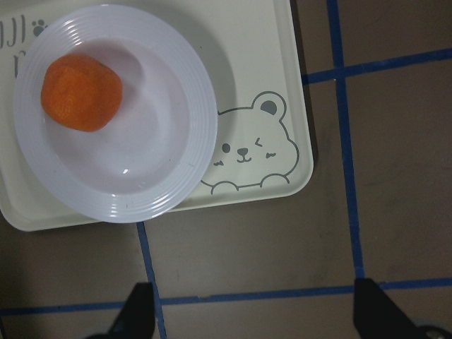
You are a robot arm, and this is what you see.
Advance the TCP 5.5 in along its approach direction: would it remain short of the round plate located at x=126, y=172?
yes
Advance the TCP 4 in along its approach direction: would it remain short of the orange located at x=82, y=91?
yes
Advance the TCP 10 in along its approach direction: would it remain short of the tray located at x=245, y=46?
no
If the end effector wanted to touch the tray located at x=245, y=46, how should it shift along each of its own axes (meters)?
It's 0.006 m right, 0.163 m up and 0.193 m forward.
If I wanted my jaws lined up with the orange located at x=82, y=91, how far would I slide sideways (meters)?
0.148 m left, roughly.
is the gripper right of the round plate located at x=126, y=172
yes
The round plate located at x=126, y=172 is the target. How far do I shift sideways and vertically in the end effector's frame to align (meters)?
It's 0.130 m left and 0.029 m up.
